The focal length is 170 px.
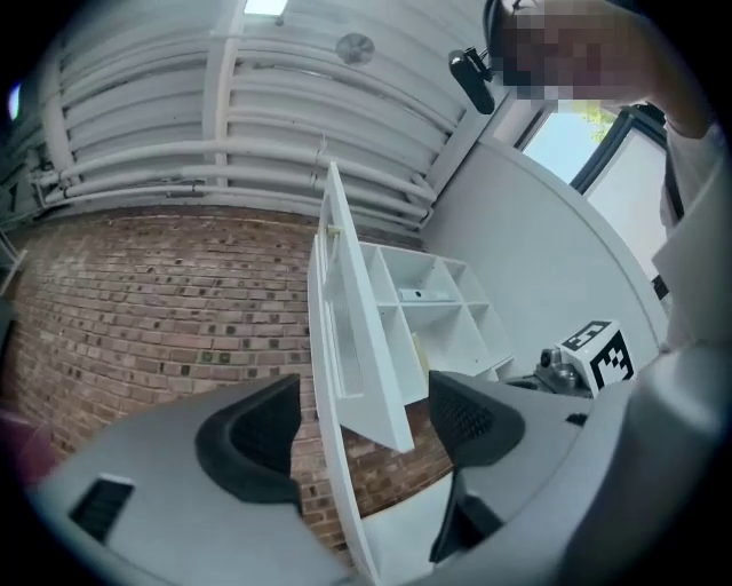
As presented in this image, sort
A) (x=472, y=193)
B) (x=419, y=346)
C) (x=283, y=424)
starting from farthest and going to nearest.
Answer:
(x=472, y=193), (x=419, y=346), (x=283, y=424)

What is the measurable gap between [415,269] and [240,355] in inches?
39.66

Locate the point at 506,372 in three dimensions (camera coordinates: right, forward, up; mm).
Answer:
(830, 794, -480)

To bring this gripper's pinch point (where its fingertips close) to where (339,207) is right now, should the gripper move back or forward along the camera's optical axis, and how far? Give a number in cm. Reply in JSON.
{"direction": "forward", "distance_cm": 23.2}

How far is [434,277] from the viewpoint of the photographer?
1.004 metres

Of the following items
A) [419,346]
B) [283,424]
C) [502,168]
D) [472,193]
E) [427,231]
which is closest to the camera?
[283,424]

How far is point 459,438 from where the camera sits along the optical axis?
5.4 cm

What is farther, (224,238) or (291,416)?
(224,238)

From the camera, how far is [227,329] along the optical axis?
2.068 ft

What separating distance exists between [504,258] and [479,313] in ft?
1.466

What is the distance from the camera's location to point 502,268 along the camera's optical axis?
1022 millimetres

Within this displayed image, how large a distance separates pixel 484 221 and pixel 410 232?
762 mm

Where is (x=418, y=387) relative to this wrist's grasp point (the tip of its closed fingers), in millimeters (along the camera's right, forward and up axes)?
(159, 382, -252)

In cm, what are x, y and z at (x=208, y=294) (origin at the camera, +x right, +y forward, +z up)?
(-75.6, 66.7, -1.7)

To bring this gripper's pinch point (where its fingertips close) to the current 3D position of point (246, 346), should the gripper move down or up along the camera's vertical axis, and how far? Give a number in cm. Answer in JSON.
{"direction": "down", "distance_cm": 18.0}

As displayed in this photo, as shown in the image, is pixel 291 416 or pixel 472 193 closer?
pixel 291 416

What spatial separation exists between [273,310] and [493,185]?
5.598 feet

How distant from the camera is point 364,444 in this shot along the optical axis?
58.3 centimetres

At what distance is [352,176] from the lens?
1152 millimetres

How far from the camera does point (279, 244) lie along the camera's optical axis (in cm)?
100.4

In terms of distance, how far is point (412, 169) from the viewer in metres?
1.438

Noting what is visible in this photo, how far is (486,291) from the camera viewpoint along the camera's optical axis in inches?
44.54

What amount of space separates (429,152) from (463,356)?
5.615 ft

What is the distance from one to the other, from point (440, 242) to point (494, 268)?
1.920 ft

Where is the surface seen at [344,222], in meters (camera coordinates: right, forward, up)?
(-0.038, 0.313, 0.130)

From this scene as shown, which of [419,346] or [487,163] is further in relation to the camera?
[487,163]

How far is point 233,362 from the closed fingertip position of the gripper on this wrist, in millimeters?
751
